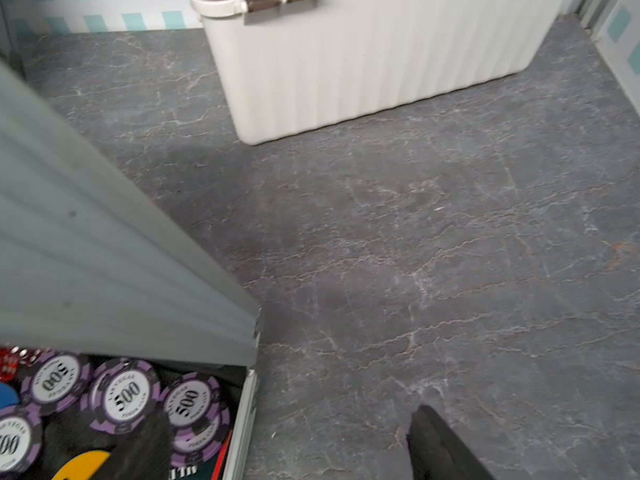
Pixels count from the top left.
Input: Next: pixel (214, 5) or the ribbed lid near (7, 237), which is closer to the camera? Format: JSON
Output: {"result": "ribbed lid near (7, 237)"}
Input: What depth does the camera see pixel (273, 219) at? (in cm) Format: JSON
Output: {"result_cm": 30.5}
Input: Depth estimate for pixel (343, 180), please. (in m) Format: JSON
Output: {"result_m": 0.326}
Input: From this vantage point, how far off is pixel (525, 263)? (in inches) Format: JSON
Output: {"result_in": 11.2}
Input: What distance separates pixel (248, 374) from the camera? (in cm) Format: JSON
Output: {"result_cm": 20.7}
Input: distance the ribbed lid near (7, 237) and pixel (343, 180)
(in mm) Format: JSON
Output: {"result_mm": 292}
